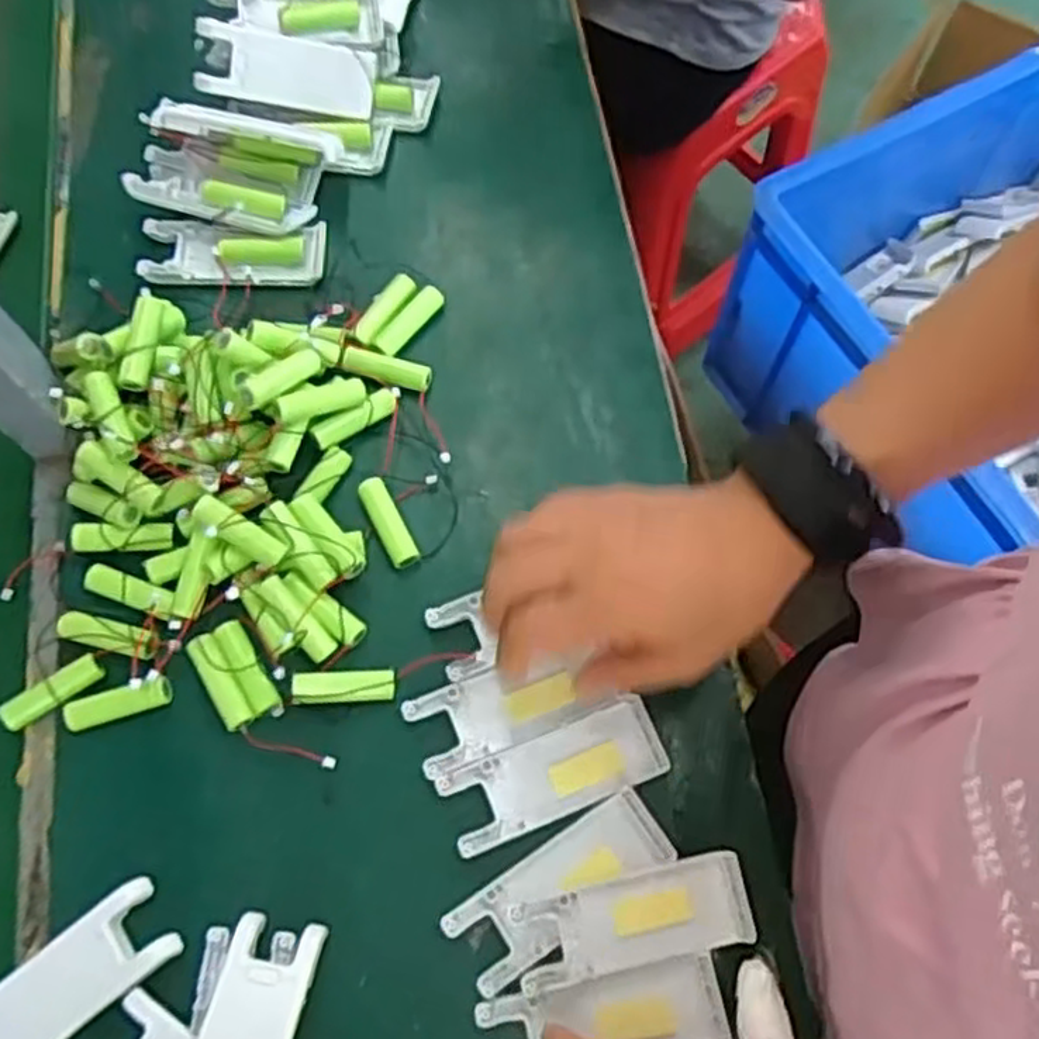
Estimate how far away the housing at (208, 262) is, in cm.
55.0
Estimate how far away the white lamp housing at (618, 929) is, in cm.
41.9
